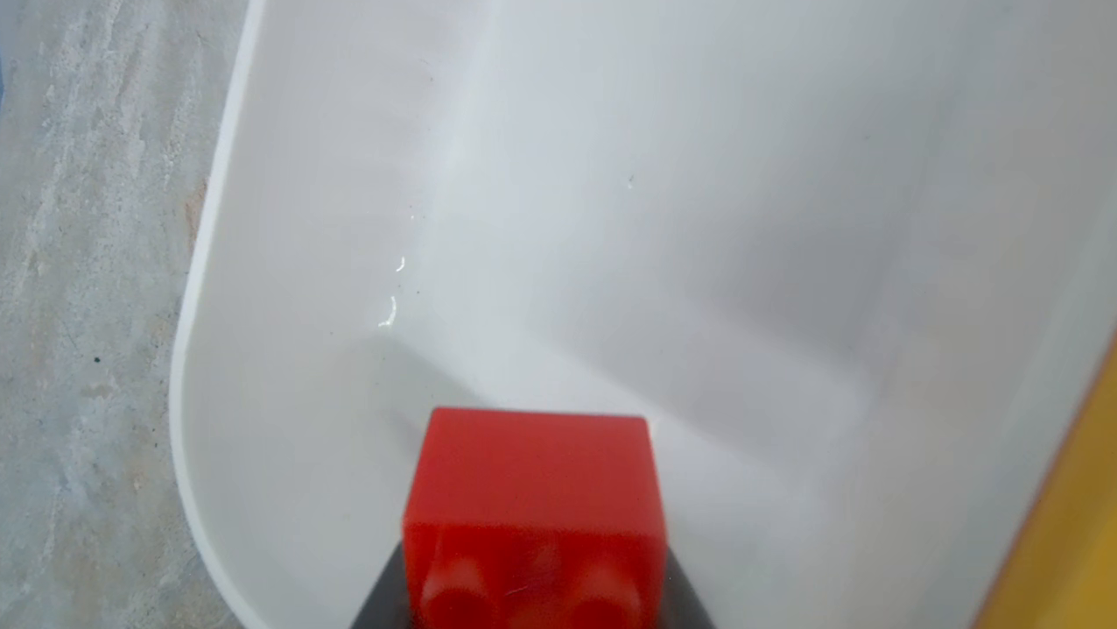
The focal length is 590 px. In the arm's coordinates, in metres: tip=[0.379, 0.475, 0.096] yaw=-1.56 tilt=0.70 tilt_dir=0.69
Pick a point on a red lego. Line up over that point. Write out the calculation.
Red lego: at (534, 528)
Where the gripper would land: (525, 570)
Gap right in the picture ≈ 0.015 m
Gap up in the picture ≈ 0.018 m
Picture right, in the arm's axes = (cos(yaw), sin(yaw)) = (cos(-1.56), sin(-1.56)) = (0.011, -1.000)
Picture up, in the arm's axes = (-sin(yaw), cos(yaw)) = (1.000, 0.011)
Move = gap right × picture right + gap up × picture up = 0.015 × (0.011, -1.000) + 0.018 × (1.000, 0.011) = (0.018, -0.015) m
New position = tip + move = (0.379, 0.475) + (0.018, -0.015) = (0.397, 0.460) m
Distance to move = √(0.018² + (-0.015)²) = 0.023 m
Lined up to begin with (within 0.02 m)? 0.023 ≥ 0.02, so no
